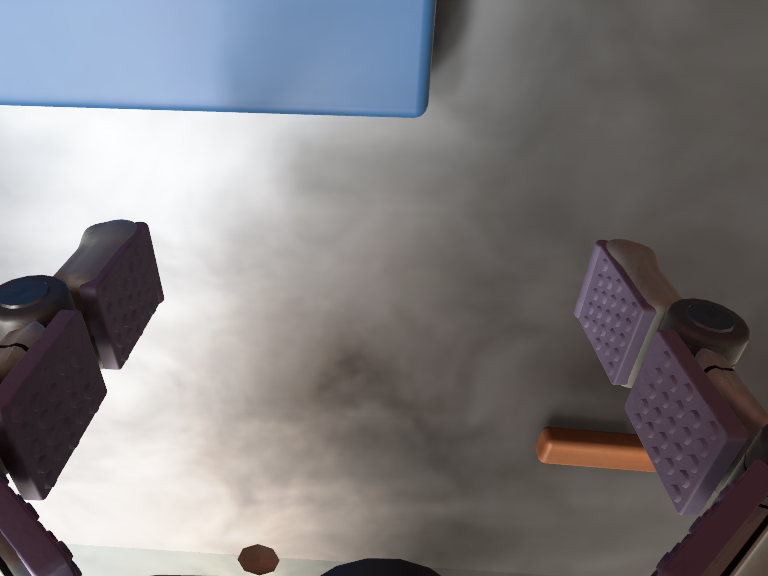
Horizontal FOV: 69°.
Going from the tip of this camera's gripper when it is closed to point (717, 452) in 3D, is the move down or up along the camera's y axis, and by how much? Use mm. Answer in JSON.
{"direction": "down", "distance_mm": 31}

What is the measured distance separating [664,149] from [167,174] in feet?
0.577

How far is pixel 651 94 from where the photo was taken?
18.4 centimetres

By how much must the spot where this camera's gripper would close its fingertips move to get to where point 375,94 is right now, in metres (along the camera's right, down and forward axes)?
(0.000, -0.049, 0.016)

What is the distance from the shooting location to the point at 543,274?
0.225m

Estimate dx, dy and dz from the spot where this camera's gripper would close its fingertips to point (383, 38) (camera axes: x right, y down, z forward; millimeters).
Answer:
(3, -61, 7)

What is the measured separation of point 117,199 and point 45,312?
116 millimetres

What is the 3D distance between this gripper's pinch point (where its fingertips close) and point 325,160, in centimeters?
7.2

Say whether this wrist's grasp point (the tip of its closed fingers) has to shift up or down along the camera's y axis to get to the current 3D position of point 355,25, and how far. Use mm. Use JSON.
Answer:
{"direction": "up", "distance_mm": 63}

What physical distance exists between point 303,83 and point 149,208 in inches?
3.48

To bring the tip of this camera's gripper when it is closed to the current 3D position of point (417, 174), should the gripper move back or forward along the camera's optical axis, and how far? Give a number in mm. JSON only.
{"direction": "forward", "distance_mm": 60}

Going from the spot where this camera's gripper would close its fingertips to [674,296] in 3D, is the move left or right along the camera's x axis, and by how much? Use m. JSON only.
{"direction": "right", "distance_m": 0.063}

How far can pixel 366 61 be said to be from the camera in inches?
5.92

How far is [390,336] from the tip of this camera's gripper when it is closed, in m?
0.107

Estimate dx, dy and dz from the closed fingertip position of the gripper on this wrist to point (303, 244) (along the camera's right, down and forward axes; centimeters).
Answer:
(-2.9, -1.2, 7.7)

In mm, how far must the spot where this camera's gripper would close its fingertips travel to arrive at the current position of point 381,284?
88

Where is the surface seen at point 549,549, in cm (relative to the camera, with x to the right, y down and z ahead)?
(10.1, 16.0, 34.2)

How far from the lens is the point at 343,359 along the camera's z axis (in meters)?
0.251

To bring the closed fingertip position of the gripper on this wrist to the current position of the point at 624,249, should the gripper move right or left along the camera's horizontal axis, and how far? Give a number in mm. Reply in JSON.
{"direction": "right", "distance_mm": 58}

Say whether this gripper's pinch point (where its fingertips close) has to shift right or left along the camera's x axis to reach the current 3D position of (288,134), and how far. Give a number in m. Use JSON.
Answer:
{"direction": "left", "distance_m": 0.030}
